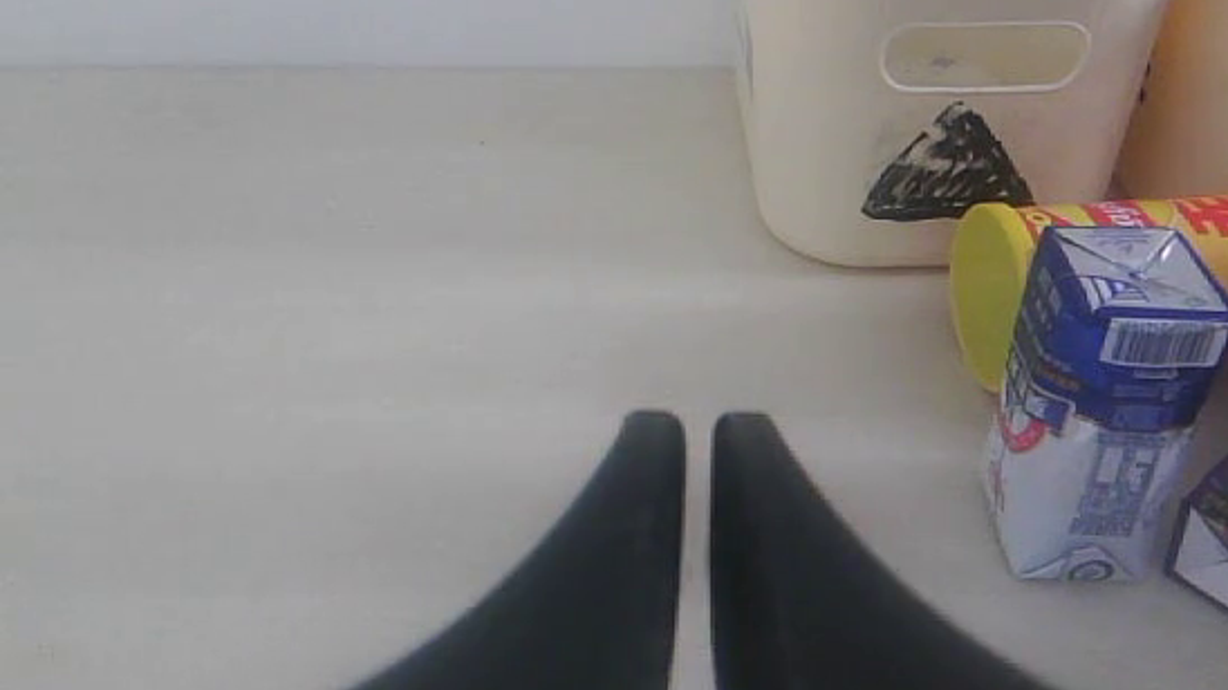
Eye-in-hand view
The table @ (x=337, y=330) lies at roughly 46.3 cm from the camera.
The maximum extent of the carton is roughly 11.5 cm.
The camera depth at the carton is 30.8 cm.
